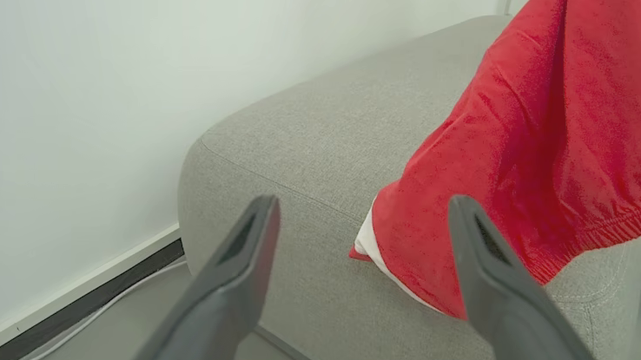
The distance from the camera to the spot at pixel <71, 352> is 59.0 cm.
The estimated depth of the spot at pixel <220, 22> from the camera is 66.0 cm.
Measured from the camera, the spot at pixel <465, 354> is 34.2 cm away.
